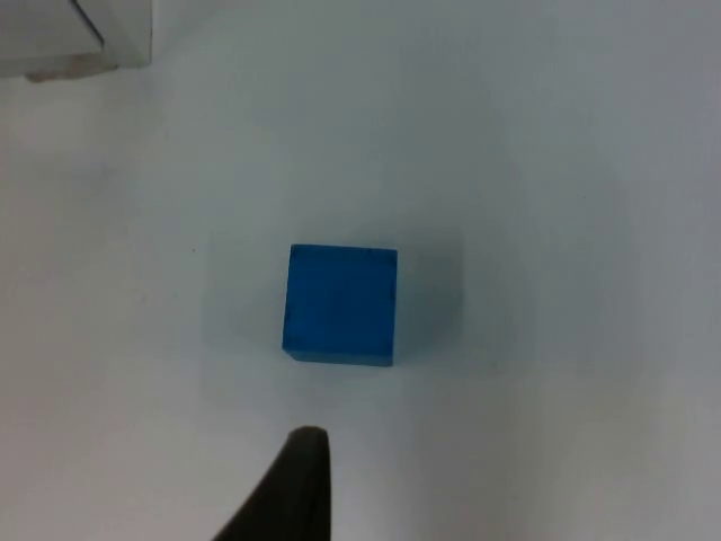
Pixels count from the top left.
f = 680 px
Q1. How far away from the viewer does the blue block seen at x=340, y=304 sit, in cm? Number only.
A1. 30.9

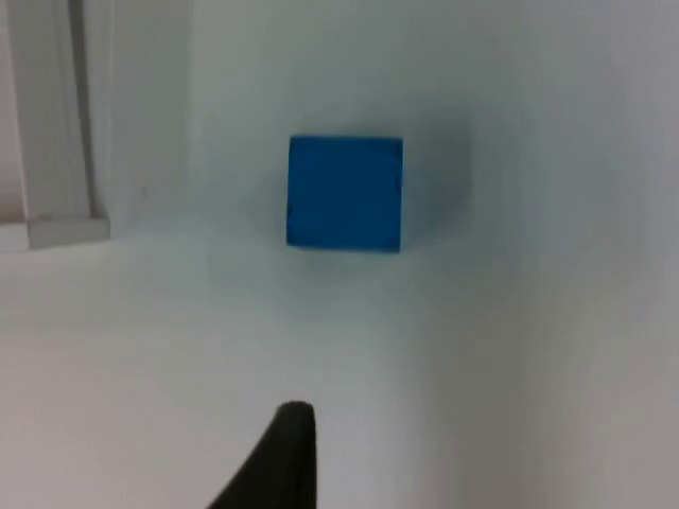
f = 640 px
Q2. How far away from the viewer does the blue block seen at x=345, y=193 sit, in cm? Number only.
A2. 27.8

